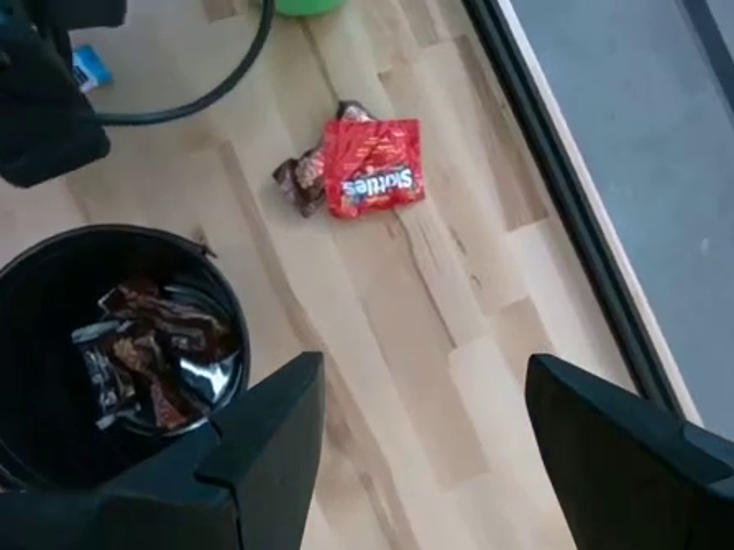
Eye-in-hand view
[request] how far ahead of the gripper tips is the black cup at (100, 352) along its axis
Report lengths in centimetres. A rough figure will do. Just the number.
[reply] 23
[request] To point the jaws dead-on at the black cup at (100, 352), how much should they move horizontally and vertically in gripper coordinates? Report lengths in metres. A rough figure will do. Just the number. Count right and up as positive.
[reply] -0.21, -0.11
